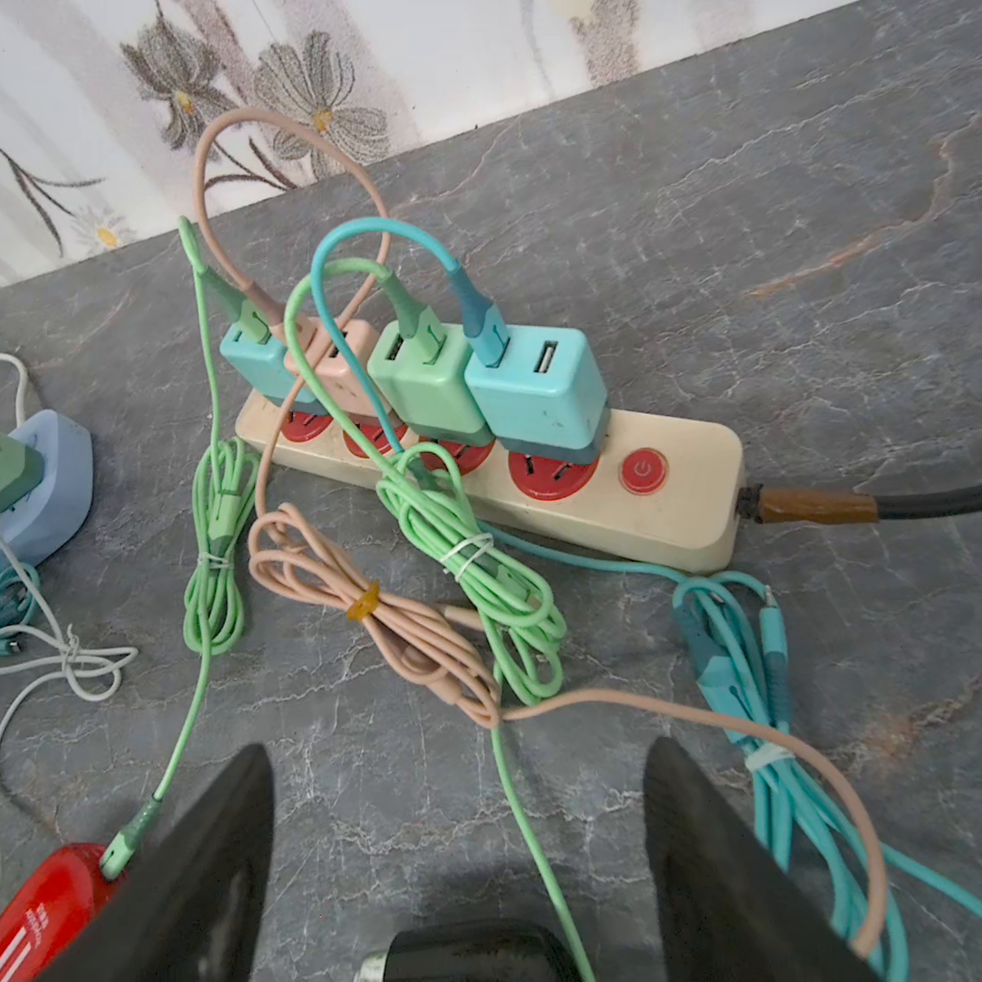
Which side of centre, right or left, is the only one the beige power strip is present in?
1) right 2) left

1

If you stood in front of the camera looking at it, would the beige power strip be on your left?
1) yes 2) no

1

